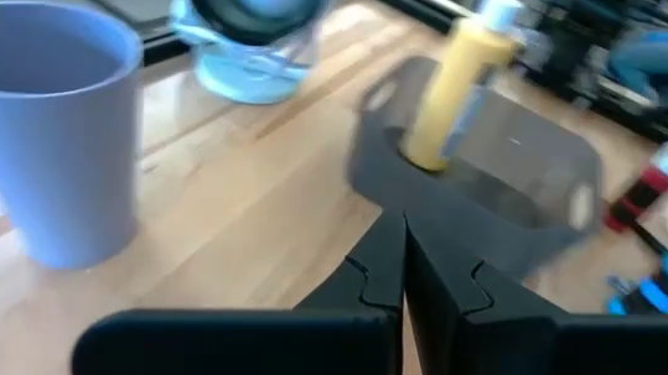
Applying a synthetic depth-of-field filter focused right near the lens, which would lose less detail, the cup or the white cap near (501, 6)?
The cup
If this photo were printed on thin paper and viewed from the back against a light, which side would the cup be on, left or right?
Right
If the white cap near (501, 6) should be pushed toward the cup, do the fingers go on its left or right side in the camera image?
Right
In a depth map where nearer surfaces are rendered brighter, which of the white cap near (501, 6) or the cup would appear brighter?
The cup
Which side should I shove the grey tray near (512, 202) from, left or right, so it slides out of the frame across the closer side edge?
Left
